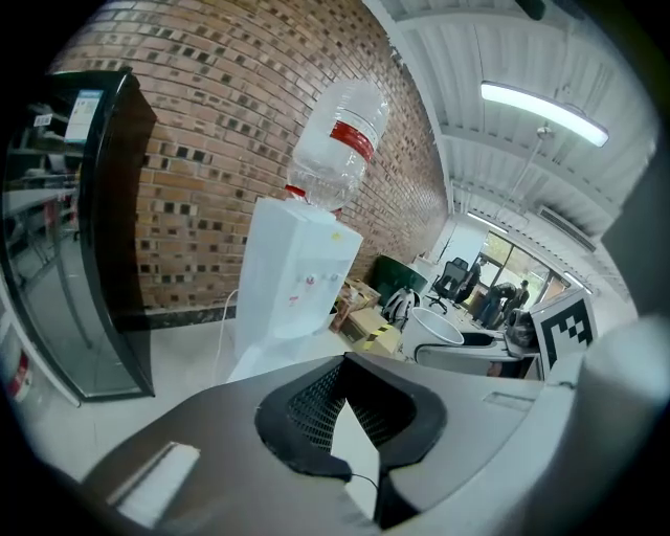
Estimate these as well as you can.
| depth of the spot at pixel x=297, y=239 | 14 inches. |
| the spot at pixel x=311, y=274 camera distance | 17 inches. |
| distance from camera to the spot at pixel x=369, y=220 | 58 inches. |
